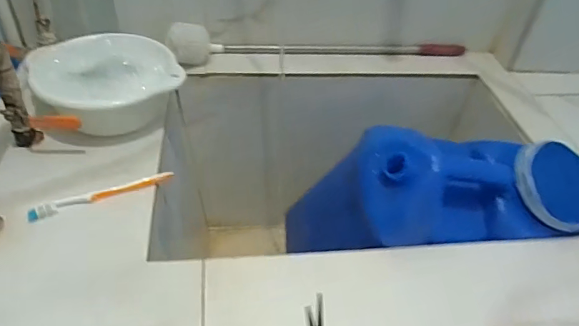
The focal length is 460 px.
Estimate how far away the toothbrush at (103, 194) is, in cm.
58.4
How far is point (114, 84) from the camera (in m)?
0.66
